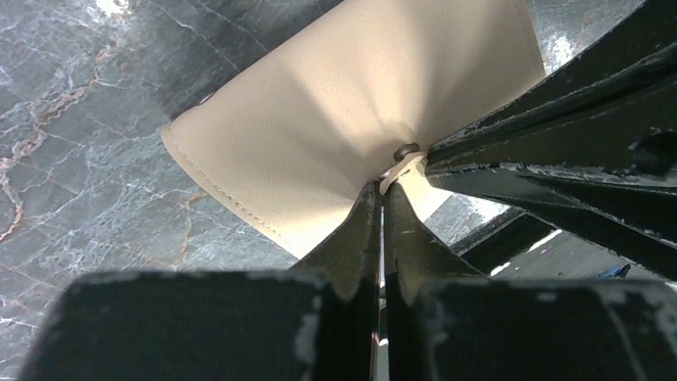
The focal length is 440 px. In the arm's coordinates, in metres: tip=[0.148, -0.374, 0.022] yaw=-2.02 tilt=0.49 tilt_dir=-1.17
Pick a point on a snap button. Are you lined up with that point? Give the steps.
Snap button: at (406, 152)
Going straight down, the gripper lands at: (369, 168)
Gap right in the picture ≈ 0.008 m
Gap up in the picture ≈ 0.015 m
Picture right, in the arm's axes = (cos(yaw), sin(yaw)) = (cos(-2.02), sin(-2.02)) = (-0.434, -0.901)
Picture up, in the arm's axes = (-sin(yaw), cos(yaw)) = (0.901, -0.434)
Move = gap right * picture right + gap up * picture up = 0.008 * (-0.434, -0.901) + 0.015 * (0.901, -0.434) = (0.010, -0.014) m
New position = tip + move = (0.148, -0.374) + (0.010, -0.014) = (0.158, -0.388) m
Distance to move = sqrt(0.010^2 + (-0.014)^2) = 0.017 m
Lined up (within 0.02 m)? 0.017 < 0.02, so yes
